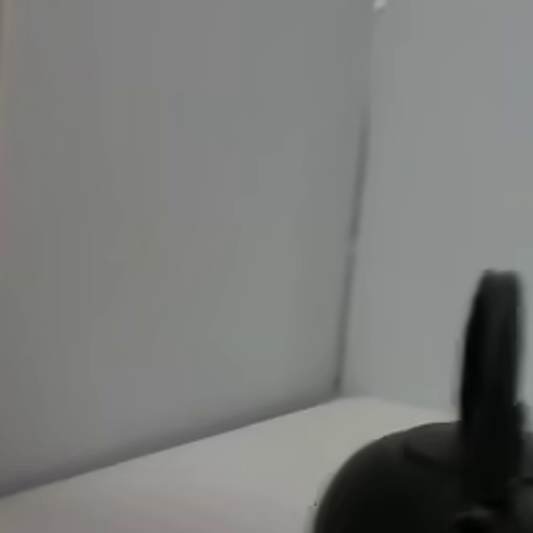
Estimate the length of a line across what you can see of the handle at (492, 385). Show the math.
Real size ~ 1.9 cm
Edge pixels: (461, 385), (517, 385)
Size in pixels = 517 - 461 = 56 px
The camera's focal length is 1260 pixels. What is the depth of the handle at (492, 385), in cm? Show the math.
Distance = focal length * real size / size in pixels = 1260 * 1.9 / 56 = 42.8 cm
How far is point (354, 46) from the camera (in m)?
0.91
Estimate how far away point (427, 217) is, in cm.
93.5
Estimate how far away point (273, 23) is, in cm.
81.3
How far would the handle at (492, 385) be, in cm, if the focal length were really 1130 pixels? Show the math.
Distance = focal length * real size / size in pixels = 1130 * 1.9 / 56 = 38.3 cm
